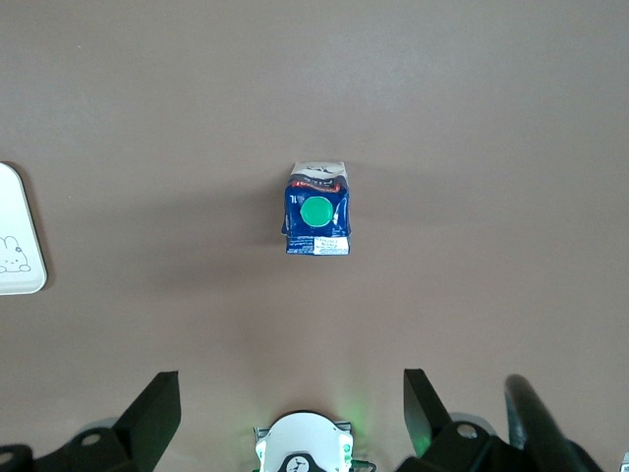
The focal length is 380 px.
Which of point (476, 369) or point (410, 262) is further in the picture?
point (476, 369)

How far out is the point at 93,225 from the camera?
61.3 centimetres

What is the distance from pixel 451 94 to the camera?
555mm

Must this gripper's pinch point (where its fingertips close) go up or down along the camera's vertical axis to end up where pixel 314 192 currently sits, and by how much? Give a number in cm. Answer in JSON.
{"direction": "up", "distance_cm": 10.8}

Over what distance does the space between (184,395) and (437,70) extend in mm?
702

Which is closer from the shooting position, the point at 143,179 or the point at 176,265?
the point at 143,179

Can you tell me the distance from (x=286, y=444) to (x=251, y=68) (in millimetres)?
620

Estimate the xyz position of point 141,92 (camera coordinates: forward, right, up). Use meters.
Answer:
(0.555, -0.258, 0.212)

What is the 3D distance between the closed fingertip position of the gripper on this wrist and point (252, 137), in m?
0.469

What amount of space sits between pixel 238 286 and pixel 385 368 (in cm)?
30.4

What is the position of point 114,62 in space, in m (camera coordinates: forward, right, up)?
(0.543, -0.291, 0.252)

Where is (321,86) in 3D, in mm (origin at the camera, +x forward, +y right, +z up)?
(552, 7, 220)

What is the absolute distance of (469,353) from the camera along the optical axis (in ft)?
2.234

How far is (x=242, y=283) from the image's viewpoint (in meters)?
0.642

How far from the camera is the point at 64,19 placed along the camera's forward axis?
1.726ft

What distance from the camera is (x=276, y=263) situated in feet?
2.072

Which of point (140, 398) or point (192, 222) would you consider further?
point (192, 222)

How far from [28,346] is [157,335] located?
0.236m

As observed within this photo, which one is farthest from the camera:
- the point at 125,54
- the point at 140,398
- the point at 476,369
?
the point at 476,369

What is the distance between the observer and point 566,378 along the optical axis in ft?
2.281

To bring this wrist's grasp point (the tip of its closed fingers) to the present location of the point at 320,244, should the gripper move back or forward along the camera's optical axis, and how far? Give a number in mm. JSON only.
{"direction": "forward", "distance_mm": 248}

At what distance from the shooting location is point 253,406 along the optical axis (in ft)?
2.343

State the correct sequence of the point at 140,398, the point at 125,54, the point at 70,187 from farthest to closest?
the point at 70,187 > the point at 125,54 > the point at 140,398

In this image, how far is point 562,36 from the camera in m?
0.532

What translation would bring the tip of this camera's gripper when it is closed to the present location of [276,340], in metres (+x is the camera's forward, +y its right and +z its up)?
(0.510, -0.060, -0.123)

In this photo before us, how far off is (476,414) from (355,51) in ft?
2.218

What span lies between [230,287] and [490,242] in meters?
0.439
